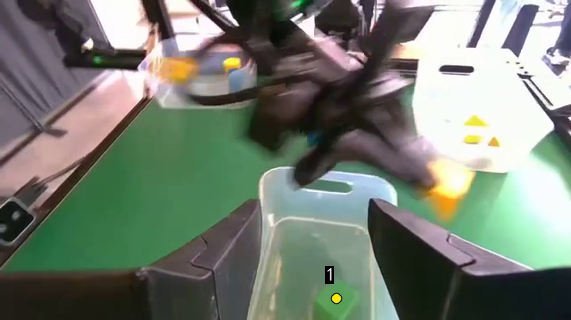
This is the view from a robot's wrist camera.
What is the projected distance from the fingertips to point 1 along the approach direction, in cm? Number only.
10.5
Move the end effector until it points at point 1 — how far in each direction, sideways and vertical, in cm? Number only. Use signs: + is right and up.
[3.0, -15.3]
